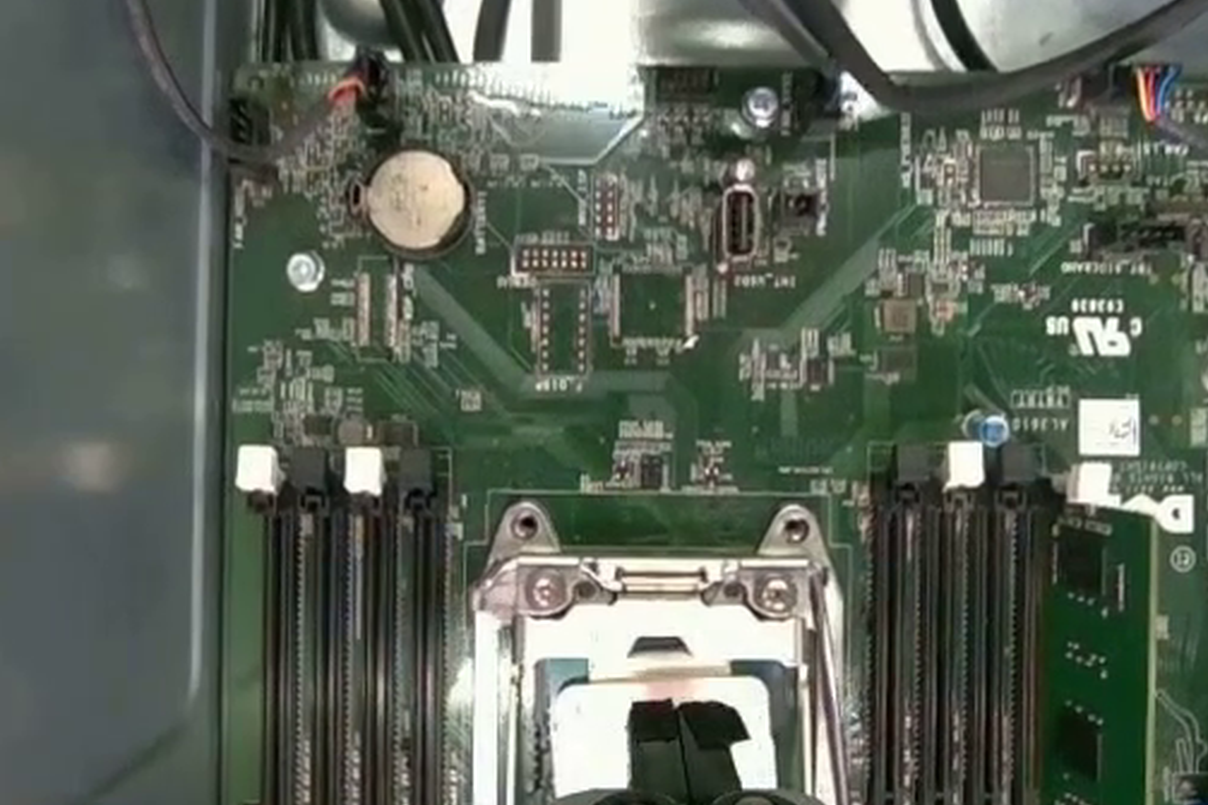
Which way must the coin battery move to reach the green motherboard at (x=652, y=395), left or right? right
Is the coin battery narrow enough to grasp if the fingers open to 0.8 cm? No
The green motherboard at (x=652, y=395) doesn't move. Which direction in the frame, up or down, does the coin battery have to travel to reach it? down
